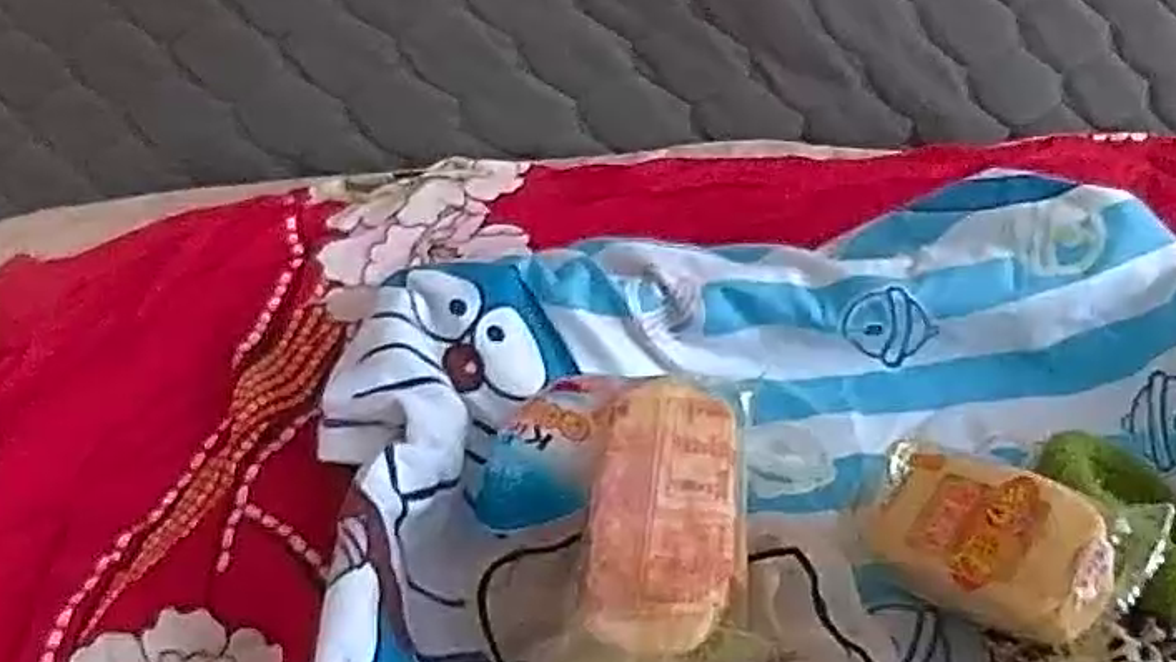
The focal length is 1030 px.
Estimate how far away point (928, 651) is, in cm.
29.8
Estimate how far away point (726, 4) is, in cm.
53.0
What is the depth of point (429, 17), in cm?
52.3
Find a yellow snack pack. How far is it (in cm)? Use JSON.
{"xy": [987, 543], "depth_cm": 26.9}
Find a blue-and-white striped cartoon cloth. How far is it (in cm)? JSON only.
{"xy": [1005, 310], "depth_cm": 36.0}
